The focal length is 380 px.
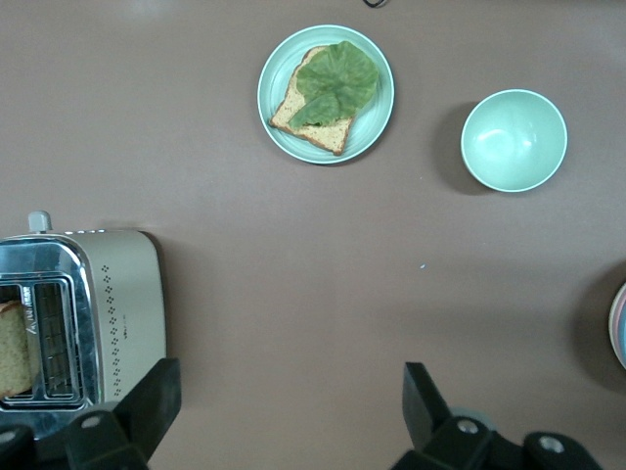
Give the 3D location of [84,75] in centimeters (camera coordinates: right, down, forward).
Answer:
(-37.2, -26.3, 60.4)

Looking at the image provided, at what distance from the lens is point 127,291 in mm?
503

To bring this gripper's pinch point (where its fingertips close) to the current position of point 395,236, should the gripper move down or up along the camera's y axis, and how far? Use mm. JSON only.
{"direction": "up", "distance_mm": 66}

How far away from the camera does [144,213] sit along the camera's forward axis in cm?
60.7

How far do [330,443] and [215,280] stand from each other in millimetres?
314

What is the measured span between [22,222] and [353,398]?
0.615 m

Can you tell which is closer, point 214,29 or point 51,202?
point 214,29

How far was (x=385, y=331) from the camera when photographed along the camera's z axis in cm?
57.8

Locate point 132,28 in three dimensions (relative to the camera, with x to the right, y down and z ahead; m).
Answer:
(-0.289, -0.331, 0.592)

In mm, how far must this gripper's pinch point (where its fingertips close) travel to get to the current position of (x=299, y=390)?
467

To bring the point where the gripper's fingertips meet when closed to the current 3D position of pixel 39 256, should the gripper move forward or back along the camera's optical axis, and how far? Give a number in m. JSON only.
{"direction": "forward", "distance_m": 0.271}

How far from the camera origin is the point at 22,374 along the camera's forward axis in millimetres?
455

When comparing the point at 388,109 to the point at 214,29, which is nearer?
the point at 388,109

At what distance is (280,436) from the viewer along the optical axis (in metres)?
0.604

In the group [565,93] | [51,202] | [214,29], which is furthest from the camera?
[51,202]

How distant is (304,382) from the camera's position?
595mm

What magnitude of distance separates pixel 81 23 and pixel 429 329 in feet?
2.389

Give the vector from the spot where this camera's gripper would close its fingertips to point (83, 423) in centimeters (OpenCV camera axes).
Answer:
(-5.3, -1.2, -6.1)

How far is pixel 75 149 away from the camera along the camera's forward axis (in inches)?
24.11

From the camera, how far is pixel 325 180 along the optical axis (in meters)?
0.575

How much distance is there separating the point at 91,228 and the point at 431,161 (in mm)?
551

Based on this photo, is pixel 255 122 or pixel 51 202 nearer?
pixel 255 122

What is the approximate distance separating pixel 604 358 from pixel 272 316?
0.495 meters

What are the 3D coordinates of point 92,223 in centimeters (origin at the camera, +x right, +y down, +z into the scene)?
(-36.6, -2.5, 61.6)

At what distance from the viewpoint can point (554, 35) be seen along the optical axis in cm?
53.3

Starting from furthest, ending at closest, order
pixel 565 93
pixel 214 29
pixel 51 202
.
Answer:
pixel 51 202 → pixel 214 29 → pixel 565 93

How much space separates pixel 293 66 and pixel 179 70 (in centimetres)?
18.3
